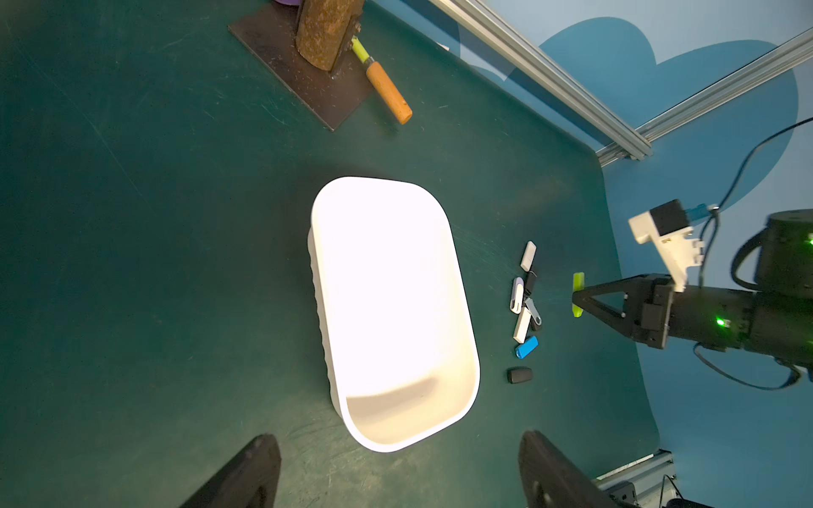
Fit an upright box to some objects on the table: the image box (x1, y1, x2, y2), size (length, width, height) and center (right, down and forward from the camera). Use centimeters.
white plastic bin: [308, 177, 480, 452]; [23.2, 16.3, 6.5]; [-1.9, 5.1, 30.0] cm

